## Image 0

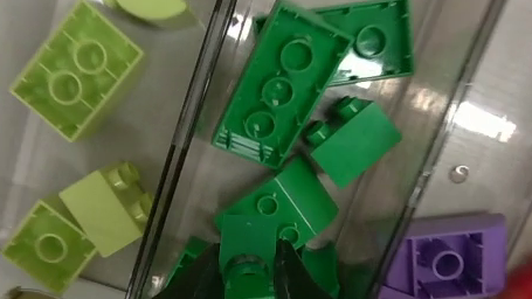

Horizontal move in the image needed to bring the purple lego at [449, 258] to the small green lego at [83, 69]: left.
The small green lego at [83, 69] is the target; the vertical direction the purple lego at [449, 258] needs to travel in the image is up.
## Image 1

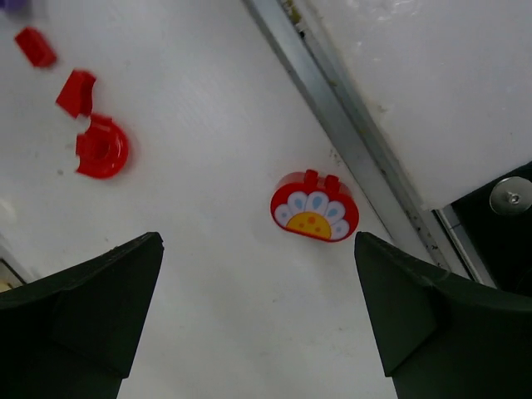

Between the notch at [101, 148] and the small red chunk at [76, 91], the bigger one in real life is the notch.
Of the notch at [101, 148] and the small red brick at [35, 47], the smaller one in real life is the small red brick.
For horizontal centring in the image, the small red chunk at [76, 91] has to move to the right.
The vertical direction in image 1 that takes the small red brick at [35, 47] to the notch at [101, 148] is down.
